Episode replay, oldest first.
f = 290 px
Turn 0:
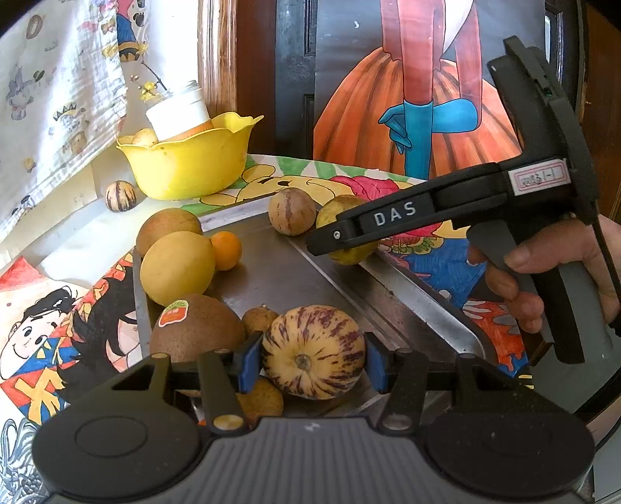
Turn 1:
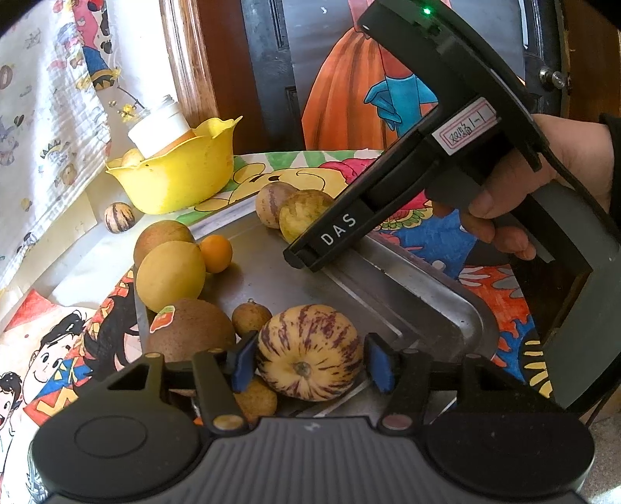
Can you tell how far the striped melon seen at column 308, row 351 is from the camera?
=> 4.8 in
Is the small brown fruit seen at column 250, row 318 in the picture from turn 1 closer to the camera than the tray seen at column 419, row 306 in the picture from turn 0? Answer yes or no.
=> yes
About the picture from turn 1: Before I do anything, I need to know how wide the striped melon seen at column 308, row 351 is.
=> 1.9 in
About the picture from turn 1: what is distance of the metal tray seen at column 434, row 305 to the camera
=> 7.2 in
